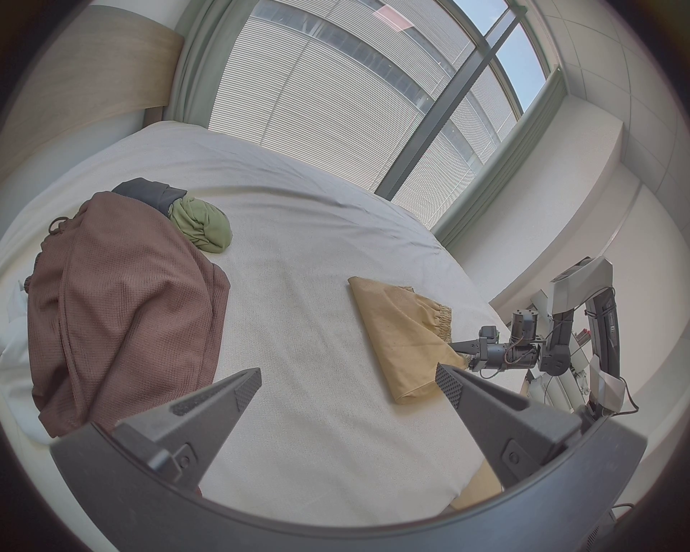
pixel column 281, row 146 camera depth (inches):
40.1
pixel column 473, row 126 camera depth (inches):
44.4
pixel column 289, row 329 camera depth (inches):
10.2
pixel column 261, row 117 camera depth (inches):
32.9
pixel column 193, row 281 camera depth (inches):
7.5
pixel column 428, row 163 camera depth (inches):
52.3
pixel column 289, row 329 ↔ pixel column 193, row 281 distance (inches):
5.7
